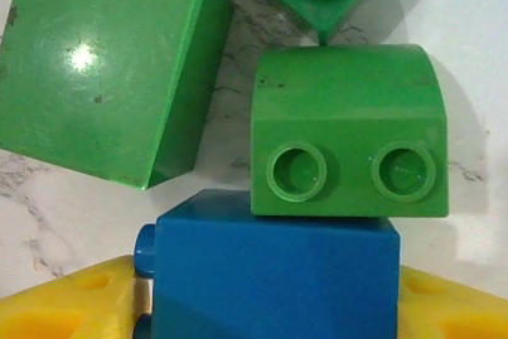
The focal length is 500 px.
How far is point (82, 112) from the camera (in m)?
0.08
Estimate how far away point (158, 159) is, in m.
0.08
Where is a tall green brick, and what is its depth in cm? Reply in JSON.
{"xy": [101, 87], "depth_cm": 8.1}
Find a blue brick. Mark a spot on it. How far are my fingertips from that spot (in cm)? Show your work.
Where the fingertips would meet: pixel (260, 290), depth ≈ 9.3 cm
Blue brick: pixel (277, 308), depth ≈ 7.6 cm
Ahead = object depth - fingertip depth = 7.6 - 9.3 = -1.7 cm
Right of the fingertips ≈ 0.3 cm
Down from the fingertips ≈ -0.4 cm
Total distance = √(ahead² + right² + down²) = √((-1.7)² + 0.3² + (-0.4)²) = 1.8 cm
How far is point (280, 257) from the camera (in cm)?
7.6
